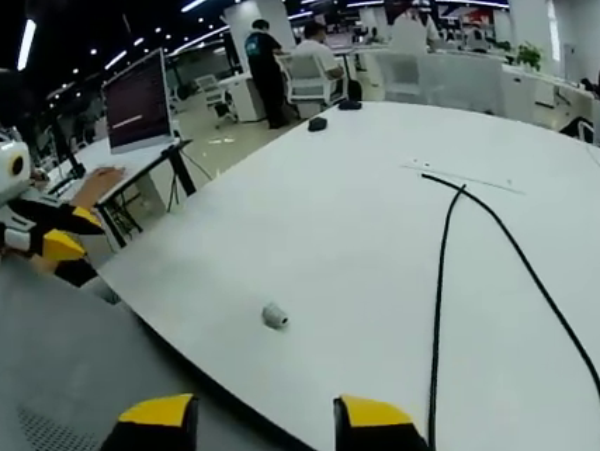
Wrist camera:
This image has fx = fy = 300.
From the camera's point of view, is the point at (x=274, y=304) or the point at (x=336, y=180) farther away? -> The point at (x=336, y=180).
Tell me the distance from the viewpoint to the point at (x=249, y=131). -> Around 3.793 meters.
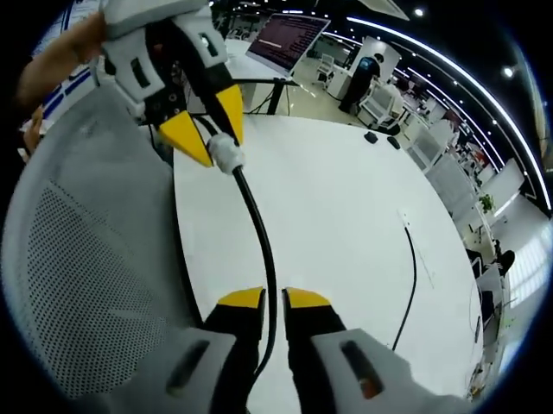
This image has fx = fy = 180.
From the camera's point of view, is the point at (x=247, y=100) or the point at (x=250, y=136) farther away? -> The point at (x=247, y=100).
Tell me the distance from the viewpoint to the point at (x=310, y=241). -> Around 0.331 meters.
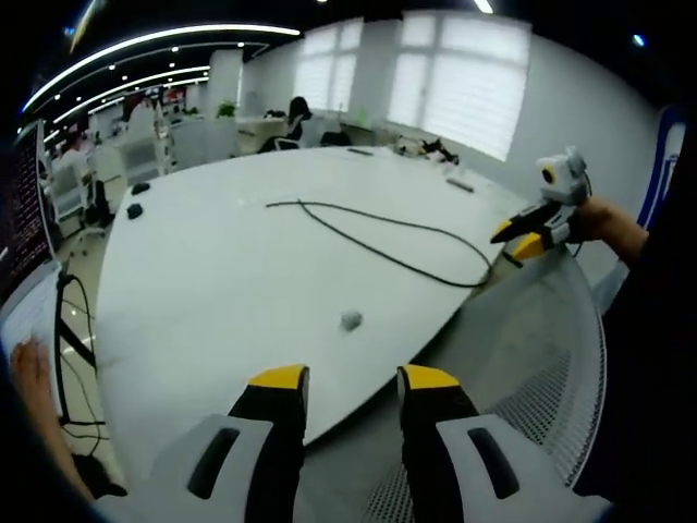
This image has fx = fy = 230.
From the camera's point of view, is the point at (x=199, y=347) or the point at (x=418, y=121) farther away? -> The point at (x=418, y=121).
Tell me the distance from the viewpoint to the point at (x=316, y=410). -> Around 0.239 meters.
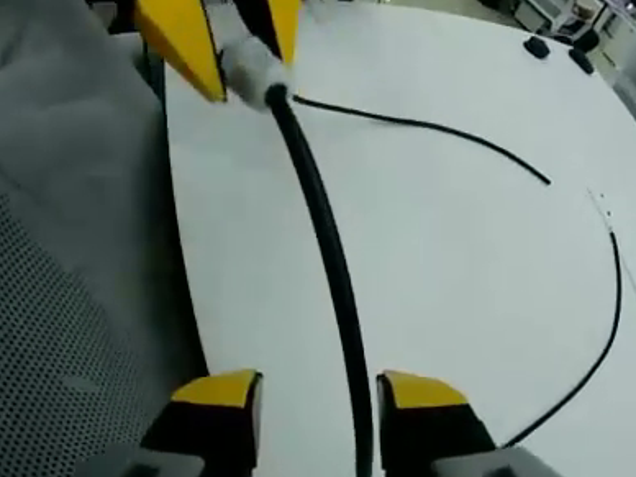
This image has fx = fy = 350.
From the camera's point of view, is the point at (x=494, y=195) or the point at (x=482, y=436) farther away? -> The point at (x=494, y=195).
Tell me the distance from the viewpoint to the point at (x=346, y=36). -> Around 0.454 meters.
